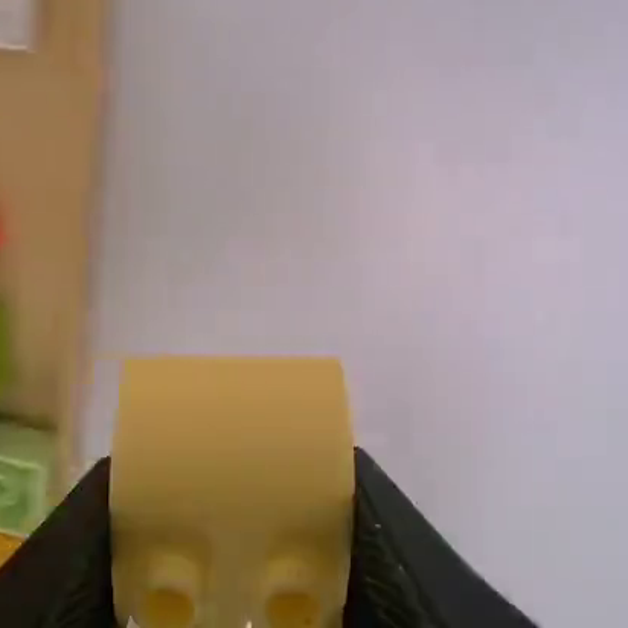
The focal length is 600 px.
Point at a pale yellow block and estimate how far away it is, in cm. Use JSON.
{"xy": [235, 471], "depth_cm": 7.9}
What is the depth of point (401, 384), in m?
0.208
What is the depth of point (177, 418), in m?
0.083
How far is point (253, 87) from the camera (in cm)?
18.5
